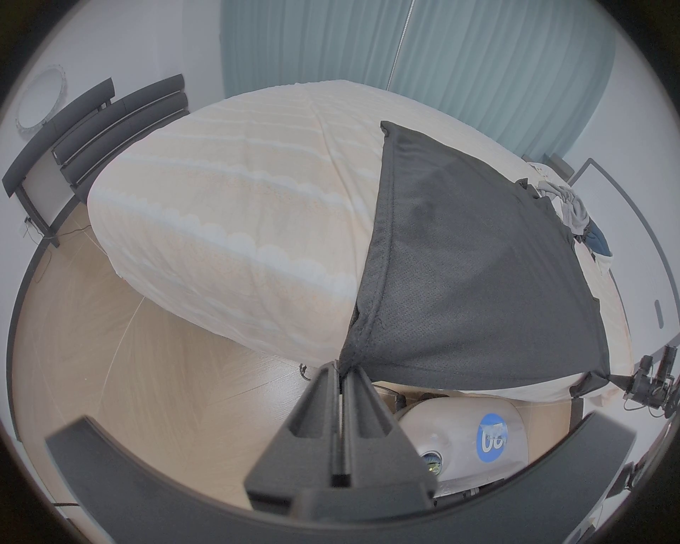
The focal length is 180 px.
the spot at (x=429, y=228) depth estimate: 15.0 cm.
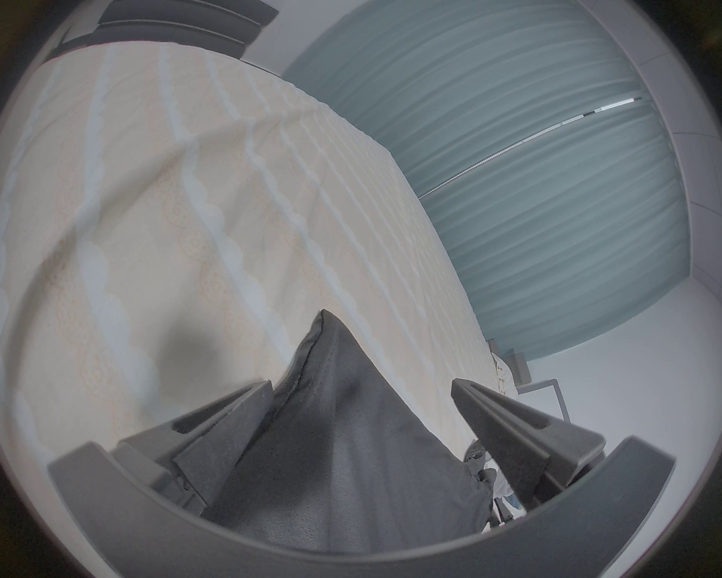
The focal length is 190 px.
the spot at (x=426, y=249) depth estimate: 57.2 cm.
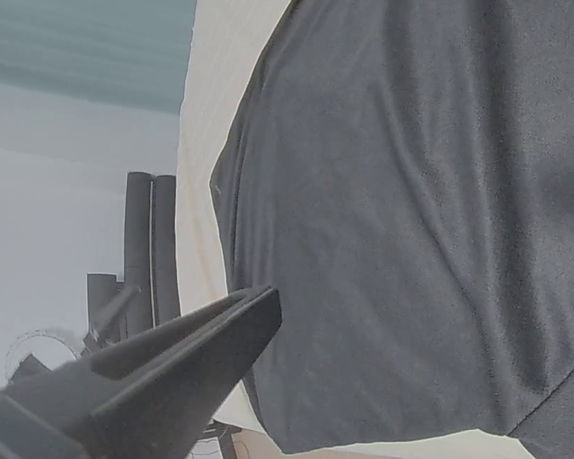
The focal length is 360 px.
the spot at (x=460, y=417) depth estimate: 19.1 cm.
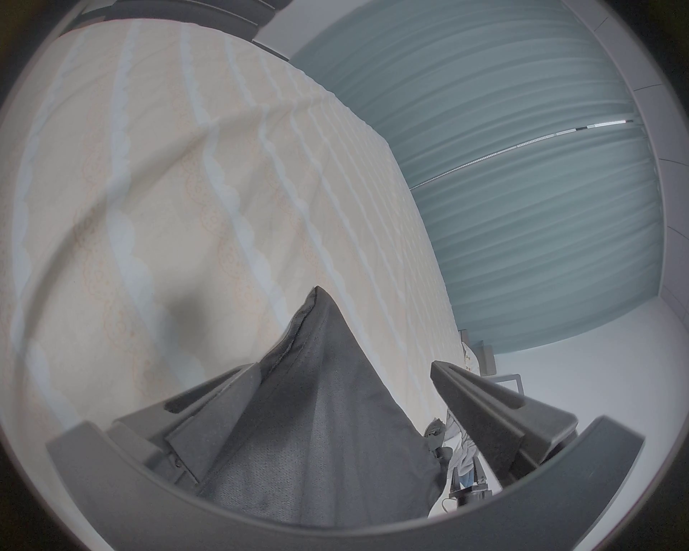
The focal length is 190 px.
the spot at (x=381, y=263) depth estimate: 31.1 cm.
